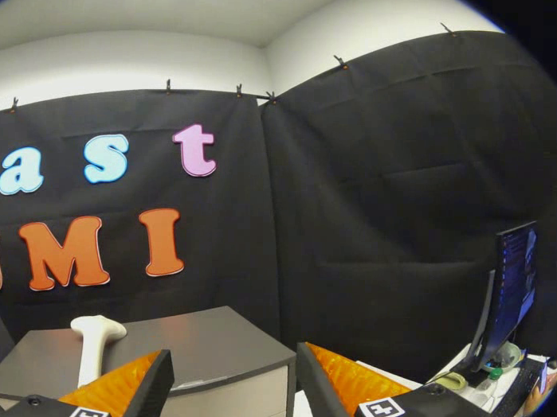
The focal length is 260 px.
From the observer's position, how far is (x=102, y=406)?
0.047 metres

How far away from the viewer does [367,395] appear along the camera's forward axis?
0.070 m

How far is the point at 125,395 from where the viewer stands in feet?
0.197

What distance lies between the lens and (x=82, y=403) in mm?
44
